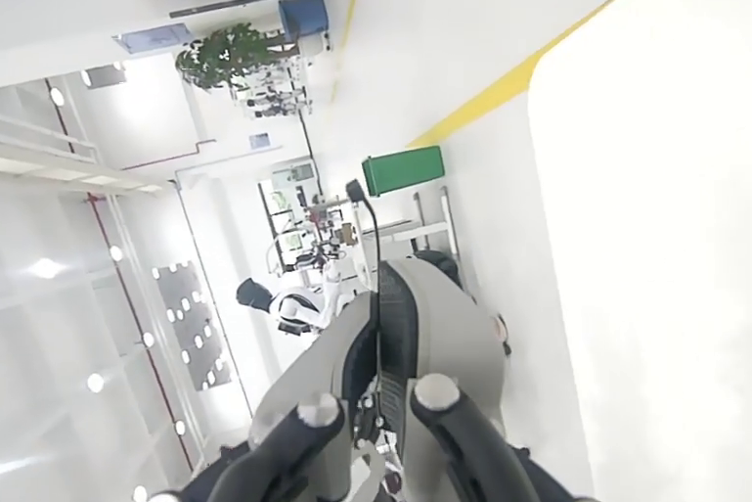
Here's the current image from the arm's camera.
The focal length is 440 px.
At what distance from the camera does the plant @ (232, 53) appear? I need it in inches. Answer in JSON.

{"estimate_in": 203.8}

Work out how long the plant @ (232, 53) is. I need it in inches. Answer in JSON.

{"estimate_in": 47.7}

